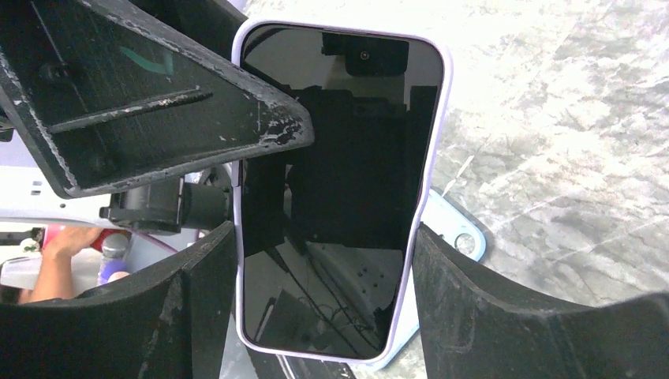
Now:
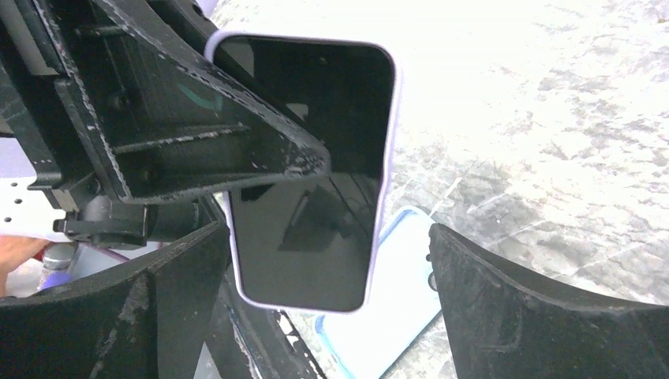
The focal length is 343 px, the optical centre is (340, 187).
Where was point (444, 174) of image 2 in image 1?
[456, 153]
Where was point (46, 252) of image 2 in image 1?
[104, 241]
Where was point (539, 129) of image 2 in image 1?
[554, 100]
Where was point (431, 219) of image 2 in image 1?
[443, 200]
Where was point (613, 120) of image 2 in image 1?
[635, 85]
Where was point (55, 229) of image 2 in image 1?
[101, 215]
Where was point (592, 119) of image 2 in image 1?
[611, 86]
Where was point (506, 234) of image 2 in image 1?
[519, 211]
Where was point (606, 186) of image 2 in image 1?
[626, 157]
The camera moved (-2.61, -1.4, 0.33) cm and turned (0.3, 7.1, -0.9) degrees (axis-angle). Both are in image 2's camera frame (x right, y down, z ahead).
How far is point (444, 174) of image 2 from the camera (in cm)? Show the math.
In image 1: (456, 153)
Lens distortion: small
Without the rotation = (456, 153) rotated by (-0.3, -7.1, 0.9) degrees = (411, 157)
Parallax in x = 411 − 444 = -33 px
Pixels from centre = 411 − 340 = 71 px
Depth = (focal length × move right − pixels from centre × move ahead) ÷ parallax = (343 × (-2.61) − 71 × 0.33) ÷ (-33) = (-895.23 − 23.43) ÷ (-33) = -918.66 ÷ (-33) = 27.8 cm
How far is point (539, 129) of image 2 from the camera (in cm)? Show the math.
In image 1: (554, 100)
Lens distortion: small
Without the rotation = (554, 100) rotated by (-0.3, -7.1, 0.9) degrees = (500, 110)
Parallax in x = 500 − 539 = -39 px
Pixels from centre = 500 − 340 = 160 px
Depth = (focal length × move right − pixels from centre × move ahead) ÷ parallax = (343 × (-2.61) − 160 × 0.33) ÷ (-39) = (-895.23 − 52.8) ÷ (-39) = -948.03 ÷ (-39) = 24.3 cm
